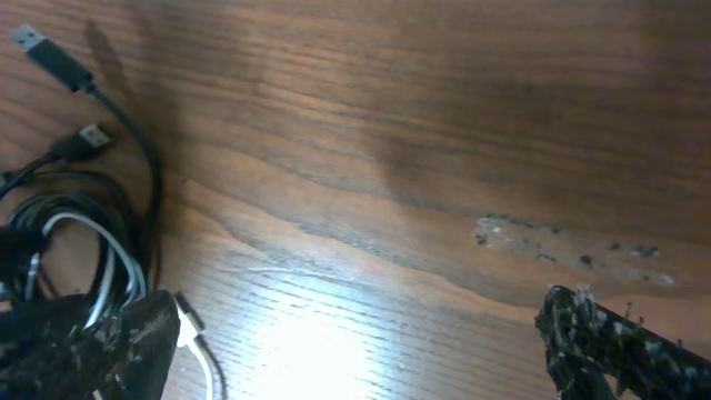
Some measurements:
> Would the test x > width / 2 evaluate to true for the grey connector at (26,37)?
no
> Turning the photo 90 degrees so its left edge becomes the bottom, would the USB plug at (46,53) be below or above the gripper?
below
